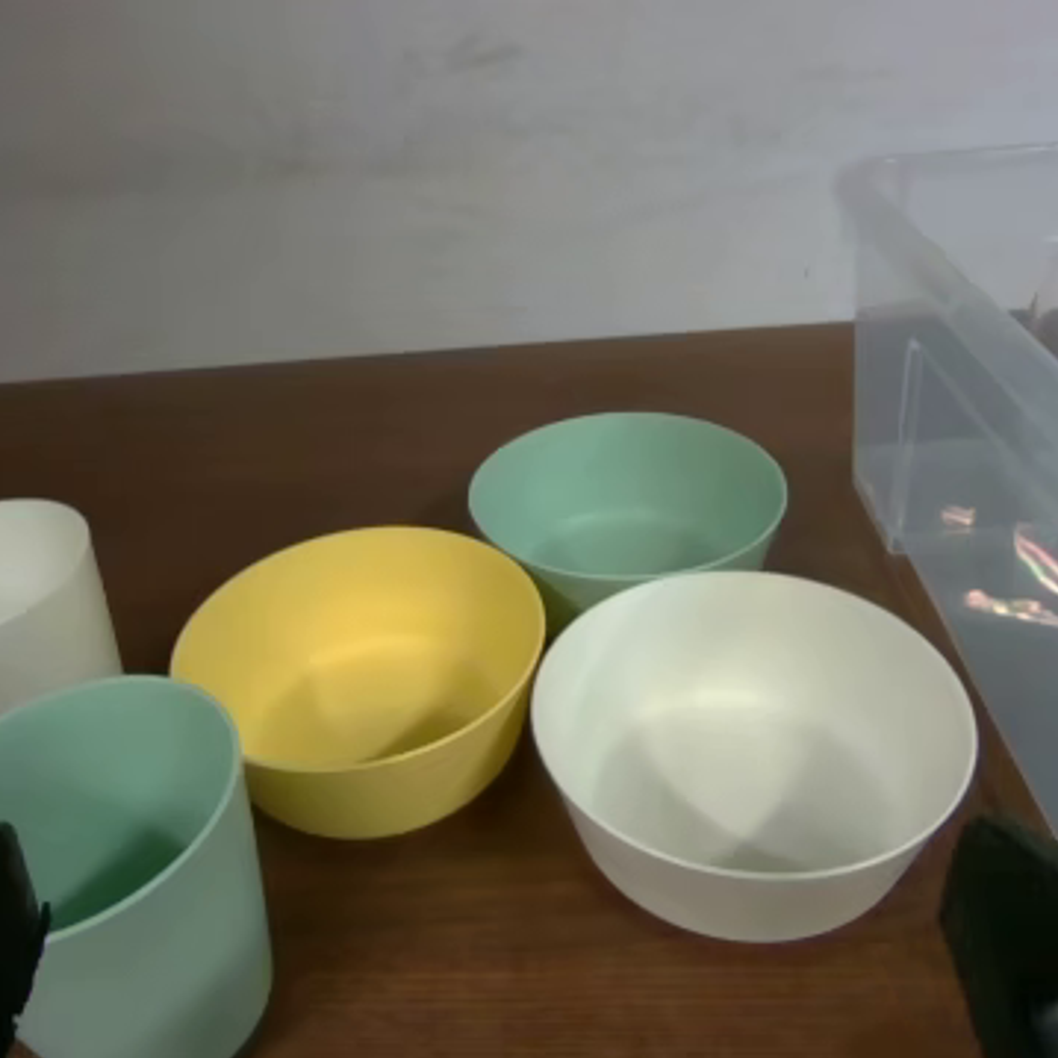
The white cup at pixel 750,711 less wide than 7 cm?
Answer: No
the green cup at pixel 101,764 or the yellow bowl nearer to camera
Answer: The green cup
